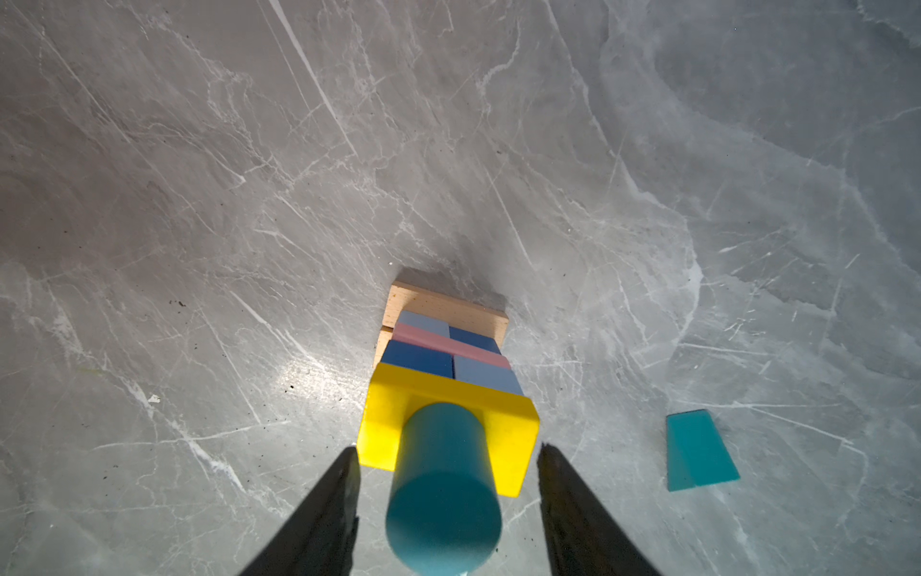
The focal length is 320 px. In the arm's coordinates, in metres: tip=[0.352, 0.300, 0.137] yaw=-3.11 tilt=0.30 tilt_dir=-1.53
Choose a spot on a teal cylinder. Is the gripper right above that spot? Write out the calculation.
Teal cylinder: pixel (442, 509)
Going straight down, the gripper lands at: (446, 464)
Error right in the image ~ -0.001 m
Error up in the image ~ -0.001 m
Image right, in the arm's axes = (cos(yaw), sin(yaw)) = (cos(-3.11), sin(-3.11)) = (-1.000, -0.032)
Image up, in the arm's axes = (-sin(yaw), cos(yaw)) = (0.032, -1.000)
Move = error right * image right + error up * image up = -0.001 * (-1.000, -0.032) + (-0.001) * (0.032, -1.000) = (0.001, 0.001) m
Target = tip + move = (0.352, 0.300) + (0.001, 0.001) = (0.353, 0.301) m
Length of the move = sqrt(0.001**2 + 0.001**2) = 0.001 m
Lined up (within 0.02 m)? 0.001 < 0.02, so yes
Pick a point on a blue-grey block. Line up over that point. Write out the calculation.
Blue-grey block: pixel (410, 318)
Going straight down, the gripper lands at: (446, 464)
Error right in the image ~ -0.021 m
Error up in the image ~ 0.015 m
Image right, in the arm's axes = (cos(yaw), sin(yaw)) = (cos(-3.11), sin(-3.11)) = (-1.000, -0.032)
Image up, in the arm's axes = (-sin(yaw), cos(yaw)) = (0.032, -1.000)
Move = error right * image right + error up * image up = -0.021 * (-1.000, -0.032) + 0.015 * (0.032, -1.000) = (0.021, -0.014) m
Target = tip + move = (0.352, 0.300) + (0.021, -0.014) = (0.373, 0.286) m
Length of the move = sqrt(0.021**2 + (-0.014)**2) = 0.025 m
Lined up before the move (within 0.02 m)? 0.025 >= 0.02, so no
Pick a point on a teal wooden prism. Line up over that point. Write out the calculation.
Teal wooden prism: pixel (702, 464)
Going straight down, the gripper lands at: (446, 464)
Error right in the image ~ 0.165 m
Error up in the image ~ -0.082 m
Image right, in the arm's axes = (cos(yaw), sin(yaw)) = (cos(-3.11), sin(-3.11)) = (-1.000, -0.032)
Image up, in the arm's axes = (-sin(yaw), cos(yaw)) = (0.032, -1.000)
Move = error right * image right + error up * image up = 0.165 * (-1.000, -0.032) + (-0.082) * (0.032, -1.000) = (-0.168, 0.077) m
Target = tip + move = (0.352, 0.300) + (-0.168, 0.077) = (0.184, 0.377) m
Length of the move = sqrt((-0.168)**2 + 0.077**2) = 0.185 m
Lined up before the move (within 0.02 m)? 0.185 >= 0.02, so no
